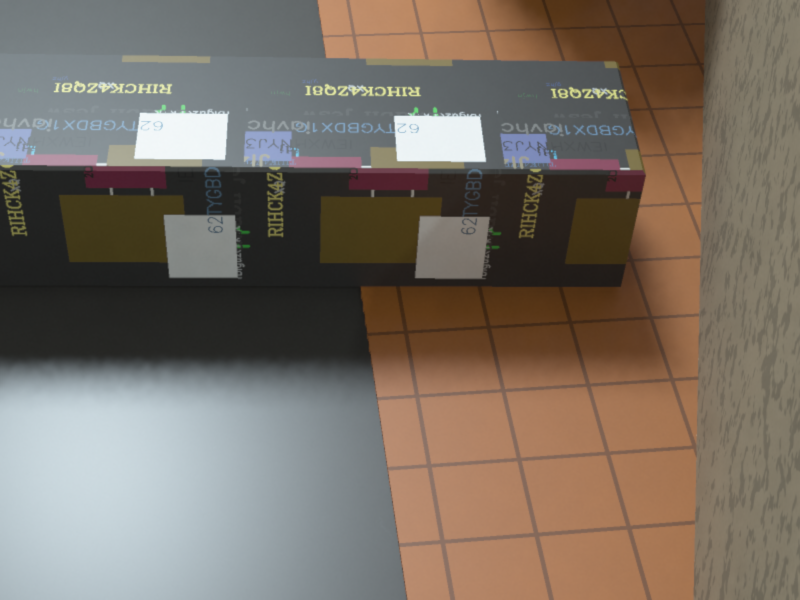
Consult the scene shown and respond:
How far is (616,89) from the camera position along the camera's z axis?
13.71 inches

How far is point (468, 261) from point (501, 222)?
1.4 centimetres

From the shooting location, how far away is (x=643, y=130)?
39.8 cm

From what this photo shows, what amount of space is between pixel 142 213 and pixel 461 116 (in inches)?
3.05

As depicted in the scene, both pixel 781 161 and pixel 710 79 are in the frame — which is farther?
pixel 710 79

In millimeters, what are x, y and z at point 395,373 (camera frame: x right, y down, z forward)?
(-1, 17, 331)

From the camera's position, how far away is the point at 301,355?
13.21 inches

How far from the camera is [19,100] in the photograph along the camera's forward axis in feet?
1.096

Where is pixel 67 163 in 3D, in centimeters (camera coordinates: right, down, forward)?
(-7.4, -3.0, 31.9)

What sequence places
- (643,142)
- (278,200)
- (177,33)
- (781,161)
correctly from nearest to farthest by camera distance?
1. (781,161)
2. (278,200)
3. (643,142)
4. (177,33)

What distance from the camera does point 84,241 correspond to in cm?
33.5

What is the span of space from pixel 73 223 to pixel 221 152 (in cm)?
3.9

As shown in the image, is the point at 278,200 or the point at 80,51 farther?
the point at 80,51

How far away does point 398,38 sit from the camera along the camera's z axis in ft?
1.388

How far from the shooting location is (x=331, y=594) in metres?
0.291

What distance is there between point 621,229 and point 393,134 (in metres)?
0.058

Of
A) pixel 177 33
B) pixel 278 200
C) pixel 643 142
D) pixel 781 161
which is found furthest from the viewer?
pixel 177 33

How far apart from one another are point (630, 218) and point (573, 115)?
28 mm

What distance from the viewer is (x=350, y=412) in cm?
32.4

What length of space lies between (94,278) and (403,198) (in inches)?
3.04

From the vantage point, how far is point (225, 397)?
12.81 inches

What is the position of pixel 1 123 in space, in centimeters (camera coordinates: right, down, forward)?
(-9.1, -4.0, 32.8)
